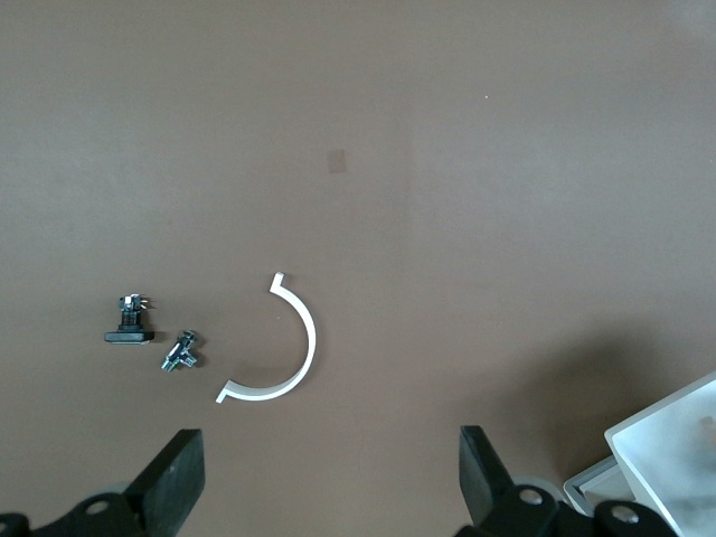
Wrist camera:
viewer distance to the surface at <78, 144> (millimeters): 559
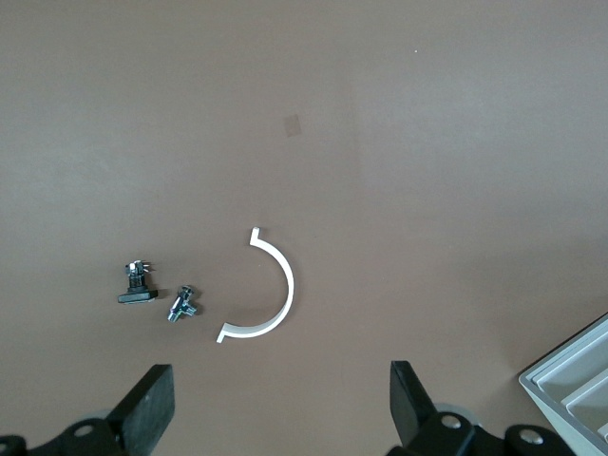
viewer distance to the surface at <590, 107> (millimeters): 559
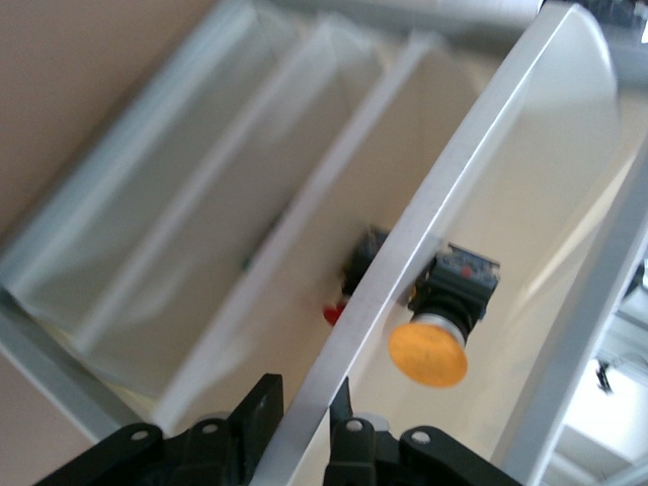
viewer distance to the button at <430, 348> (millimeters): 180
